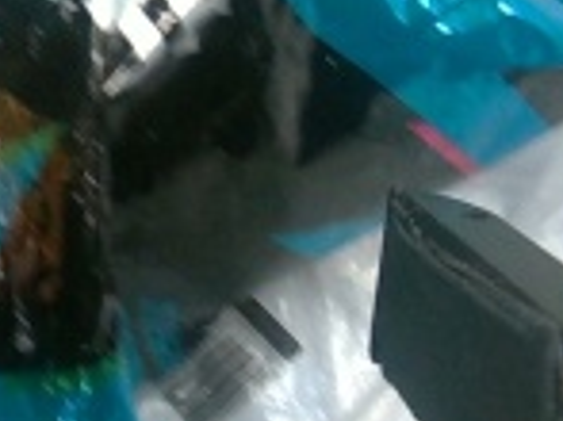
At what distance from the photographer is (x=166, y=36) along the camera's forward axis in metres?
0.106

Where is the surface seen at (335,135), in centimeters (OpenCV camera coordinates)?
(0.8, -1.2, 13.7)

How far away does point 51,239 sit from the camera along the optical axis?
99mm

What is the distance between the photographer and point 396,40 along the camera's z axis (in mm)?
140

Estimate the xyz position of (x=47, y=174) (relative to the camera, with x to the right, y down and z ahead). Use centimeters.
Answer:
(-2.9, -0.5, 10.1)

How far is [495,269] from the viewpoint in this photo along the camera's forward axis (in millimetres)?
88

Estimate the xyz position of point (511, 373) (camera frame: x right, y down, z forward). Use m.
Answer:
(0.020, 0.015, 0.082)

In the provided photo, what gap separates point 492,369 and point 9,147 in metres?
0.061

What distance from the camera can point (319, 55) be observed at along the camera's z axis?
5.37 inches

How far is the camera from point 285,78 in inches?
5.34

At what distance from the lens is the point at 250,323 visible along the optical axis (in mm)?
173

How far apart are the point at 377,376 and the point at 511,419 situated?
93 mm

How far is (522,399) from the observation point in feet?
0.263

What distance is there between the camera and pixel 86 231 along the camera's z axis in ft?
0.330
